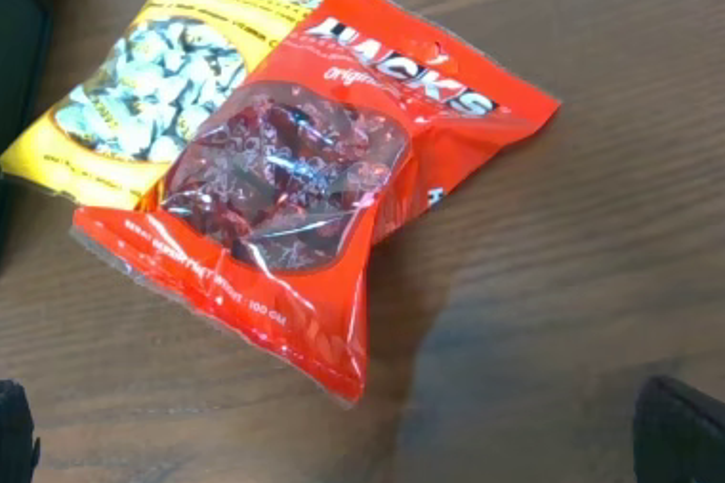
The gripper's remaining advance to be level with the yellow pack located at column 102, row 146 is 169 mm.
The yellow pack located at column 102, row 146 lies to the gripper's left.
